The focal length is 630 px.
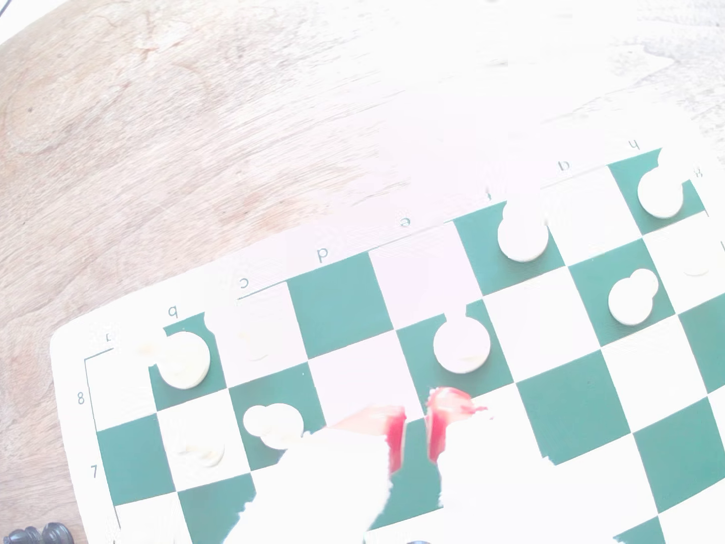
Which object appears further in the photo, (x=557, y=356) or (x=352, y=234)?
(x=352, y=234)

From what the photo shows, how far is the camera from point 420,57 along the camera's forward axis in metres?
0.295

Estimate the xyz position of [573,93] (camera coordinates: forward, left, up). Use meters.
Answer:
(0.272, -0.100, 0.086)

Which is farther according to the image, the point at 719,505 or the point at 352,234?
the point at 352,234

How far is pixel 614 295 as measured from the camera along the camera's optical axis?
0.230m

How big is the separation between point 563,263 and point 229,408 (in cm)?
15.1

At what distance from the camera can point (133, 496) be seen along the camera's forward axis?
0.803ft

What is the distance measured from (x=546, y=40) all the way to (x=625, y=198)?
97 millimetres

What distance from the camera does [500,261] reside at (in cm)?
24.9

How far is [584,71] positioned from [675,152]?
0.062 metres

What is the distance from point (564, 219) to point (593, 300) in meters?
0.037

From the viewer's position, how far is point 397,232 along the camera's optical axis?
0.862 ft

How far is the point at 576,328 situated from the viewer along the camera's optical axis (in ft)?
0.765

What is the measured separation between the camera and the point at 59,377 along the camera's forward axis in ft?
0.895

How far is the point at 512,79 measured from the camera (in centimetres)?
28.0

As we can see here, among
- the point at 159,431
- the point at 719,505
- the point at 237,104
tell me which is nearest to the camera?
the point at 719,505

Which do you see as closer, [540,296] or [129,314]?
[540,296]

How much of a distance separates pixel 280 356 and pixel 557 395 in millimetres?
113

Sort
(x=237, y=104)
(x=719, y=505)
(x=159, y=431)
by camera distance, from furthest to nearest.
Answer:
(x=237, y=104)
(x=159, y=431)
(x=719, y=505)

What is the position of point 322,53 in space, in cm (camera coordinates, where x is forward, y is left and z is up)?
(30.8, 2.1, 11.5)

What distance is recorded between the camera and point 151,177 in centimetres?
30.2

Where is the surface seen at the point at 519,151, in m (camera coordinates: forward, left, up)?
(0.265, -0.069, 0.054)

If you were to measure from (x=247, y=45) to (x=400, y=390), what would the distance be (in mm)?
208
